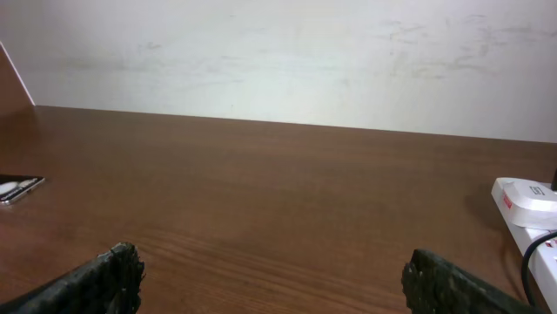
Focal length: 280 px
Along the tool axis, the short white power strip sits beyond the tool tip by 16.3 centimeters.
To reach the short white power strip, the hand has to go right.
